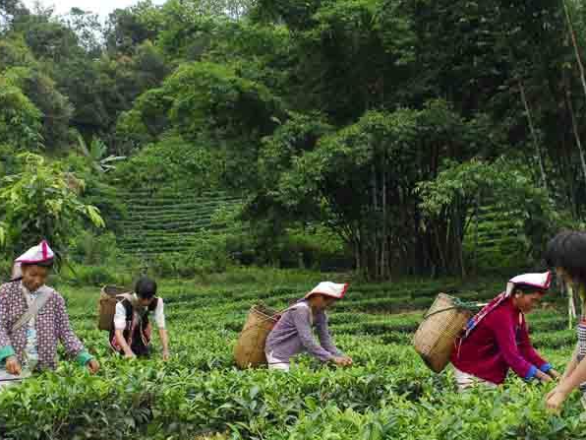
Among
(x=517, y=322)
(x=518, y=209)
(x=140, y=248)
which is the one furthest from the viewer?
(x=140, y=248)

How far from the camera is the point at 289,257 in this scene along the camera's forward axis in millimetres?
19679

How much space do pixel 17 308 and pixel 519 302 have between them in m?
2.92

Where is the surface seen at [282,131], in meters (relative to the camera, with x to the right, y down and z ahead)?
(-0.19, -1.67, 14.09)

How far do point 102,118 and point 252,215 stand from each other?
22.5 metres

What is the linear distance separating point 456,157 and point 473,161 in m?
2.73

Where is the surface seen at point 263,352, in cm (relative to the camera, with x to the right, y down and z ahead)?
(-22, 102, 571)

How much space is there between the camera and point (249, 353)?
573 centimetres

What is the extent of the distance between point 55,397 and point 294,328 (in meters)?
1.96

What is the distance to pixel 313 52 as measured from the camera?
1483cm

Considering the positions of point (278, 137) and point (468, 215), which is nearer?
point (278, 137)

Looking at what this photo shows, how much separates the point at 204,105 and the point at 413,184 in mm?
4532

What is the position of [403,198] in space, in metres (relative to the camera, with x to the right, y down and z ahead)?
(2.28, -0.45, 15.35)

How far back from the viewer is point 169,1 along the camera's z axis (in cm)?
1520

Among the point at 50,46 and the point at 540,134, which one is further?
the point at 50,46

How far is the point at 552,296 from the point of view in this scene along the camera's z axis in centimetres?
1263

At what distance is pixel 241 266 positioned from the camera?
1934 centimetres

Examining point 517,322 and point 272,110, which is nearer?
point 517,322

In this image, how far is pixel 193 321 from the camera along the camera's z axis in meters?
11.7

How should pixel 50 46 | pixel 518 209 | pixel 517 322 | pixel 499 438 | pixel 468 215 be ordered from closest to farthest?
pixel 499 438 → pixel 517 322 → pixel 518 209 → pixel 468 215 → pixel 50 46

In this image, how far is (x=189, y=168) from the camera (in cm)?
1588

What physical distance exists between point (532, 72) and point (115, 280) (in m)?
10.3

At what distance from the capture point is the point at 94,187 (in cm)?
2583
